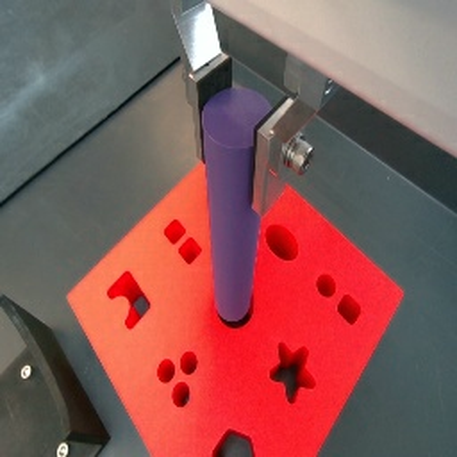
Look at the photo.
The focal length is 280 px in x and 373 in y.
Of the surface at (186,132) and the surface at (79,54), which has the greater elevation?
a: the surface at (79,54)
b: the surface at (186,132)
a
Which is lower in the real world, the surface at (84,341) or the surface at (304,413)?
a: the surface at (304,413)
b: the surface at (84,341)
b
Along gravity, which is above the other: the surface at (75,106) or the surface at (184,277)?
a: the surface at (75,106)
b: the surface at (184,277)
b
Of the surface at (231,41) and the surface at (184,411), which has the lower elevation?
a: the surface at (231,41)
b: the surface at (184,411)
a
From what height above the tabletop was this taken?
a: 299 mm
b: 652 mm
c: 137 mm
a
